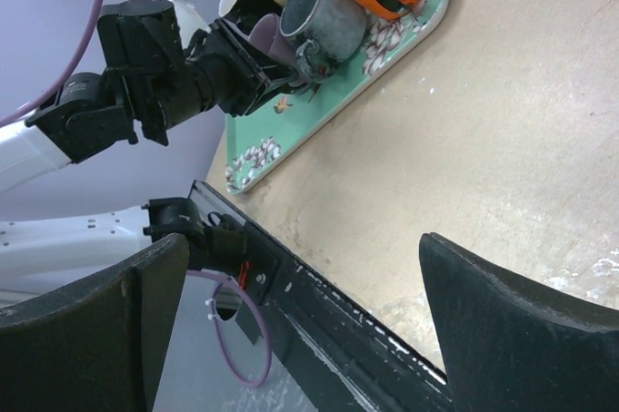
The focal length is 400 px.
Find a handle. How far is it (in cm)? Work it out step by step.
Pixel: (317, 69)
Endpoints: (299, 46), (329, 77)
Span in the image = √((329 − 299)² + (77 − 46)²) = 43 px
Physical span ≈ 5.2 cm
Depth = focal length × physical span / span in the image = 400 × 5.2 / 43 = 48.4 cm
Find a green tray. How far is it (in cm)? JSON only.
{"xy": [266, 134], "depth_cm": 64.1}
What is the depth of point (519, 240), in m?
0.298
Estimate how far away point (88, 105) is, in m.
0.368
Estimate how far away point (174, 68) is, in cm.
37.2
